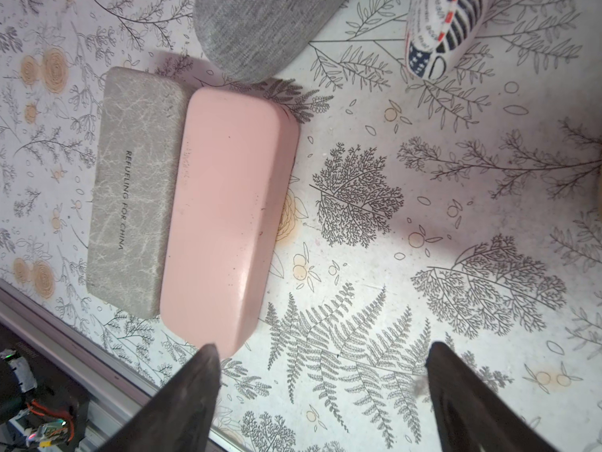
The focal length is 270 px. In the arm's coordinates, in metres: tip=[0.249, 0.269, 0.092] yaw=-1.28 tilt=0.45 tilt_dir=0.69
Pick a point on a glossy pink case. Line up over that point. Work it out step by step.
Glossy pink case: pixel (225, 222)
Where the gripper would land: (346, 286)
Offset right in the picture ≈ -0.077 m
Offset up in the picture ≈ 0.039 m
Picture right, in the arm's axes = (cos(yaw), sin(yaw)) = (cos(-1.28), sin(-1.28)) = (0.287, -0.958)
Picture up, in the arm's axes = (-sin(yaw), cos(yaw)) = (0.958, 0.287)
Move = offset right * picture right + offset up * picture up = -0.077 * (0.287, -0.958) + 0.039 * (0.958, 0.287) = (0.015, 0.085) m
Target = tip + move = (0.249, 0.269) + (0.015, 0.085) = (0.264, 0.354) m
Distance to move = sqrt(0.015^2 + 0.085^2) = 0.086 m
Lined up already (within 0.02 m)? 0.086 >= 0.02, so no
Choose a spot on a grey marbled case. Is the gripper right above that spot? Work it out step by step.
Grey marbled case: pixel (131, 189)
Where the gripper would land: (346, 286)
Offset right in the picture ≈ -0.160 m
Offset up in the picture ≈ 0.058 m
Picture right, in the arm's axes = (cos(yaw), sin(yaw)) = (cos(-1.28), sin(-1.28)) = (0.287, -0.958)
Picture up, in the arm's axes = (-sin(yaw), cos(yaw)) = (0.958, 0.287)
Move = offset right * picture right + offset up * picture up = -0.160 * (0.287, -0.958) + 0.058 * (0.958, 0.287) = (0.010, 0.170) m
Target = tip + move = (0.249, 0.269) + (0.010, 0.170) = (0.259, 0.439) m
Distance to move = sqrt(0.010^2 + 0.170^2) = 0.170 m
Lined up (within 0.02 m)? 0.170 >= 0.02, so no
